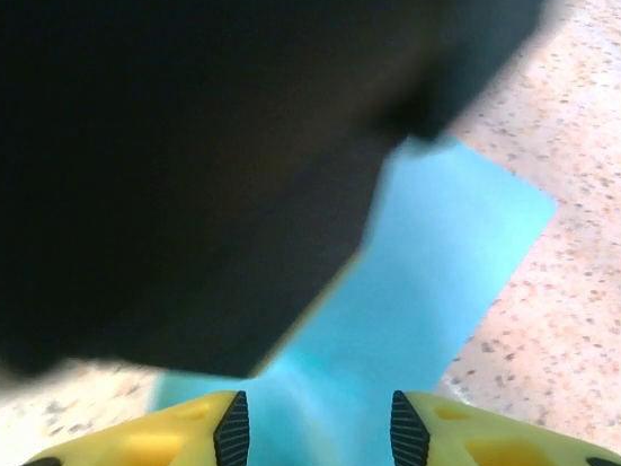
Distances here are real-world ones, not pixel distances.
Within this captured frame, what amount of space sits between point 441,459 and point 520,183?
0.155 m

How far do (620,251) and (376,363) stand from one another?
0.442 feet

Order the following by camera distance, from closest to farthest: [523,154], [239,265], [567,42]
1. [239,265]
2. [523,154]
3. [567,42]

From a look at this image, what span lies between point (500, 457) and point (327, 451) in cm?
6.8

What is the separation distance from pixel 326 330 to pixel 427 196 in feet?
0.223

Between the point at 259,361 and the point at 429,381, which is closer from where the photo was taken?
the point at 259,361

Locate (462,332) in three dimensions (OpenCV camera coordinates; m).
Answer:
(0.054, 0.035, 0.155)

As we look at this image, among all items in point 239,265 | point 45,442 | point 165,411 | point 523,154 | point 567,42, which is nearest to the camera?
point 239,265

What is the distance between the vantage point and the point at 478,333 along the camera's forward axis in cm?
15.6

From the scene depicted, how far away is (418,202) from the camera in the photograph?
16.8cm

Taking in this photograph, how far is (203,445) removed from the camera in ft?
0.217

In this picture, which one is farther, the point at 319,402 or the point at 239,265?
the point at 319,402

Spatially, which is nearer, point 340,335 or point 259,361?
point 259,361

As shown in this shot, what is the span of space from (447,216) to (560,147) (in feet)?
0.266

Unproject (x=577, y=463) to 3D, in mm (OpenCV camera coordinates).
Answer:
(37, 32, 59)

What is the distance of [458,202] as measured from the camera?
0.572ft

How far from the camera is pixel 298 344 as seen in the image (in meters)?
0.134

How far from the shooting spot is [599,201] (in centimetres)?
20.2

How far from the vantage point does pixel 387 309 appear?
148 millimetres

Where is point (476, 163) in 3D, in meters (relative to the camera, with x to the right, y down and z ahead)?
(0.069, -0.029, 0.185)

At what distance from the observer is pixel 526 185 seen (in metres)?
0.190

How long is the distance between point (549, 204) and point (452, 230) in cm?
5.5

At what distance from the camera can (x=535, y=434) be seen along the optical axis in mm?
67
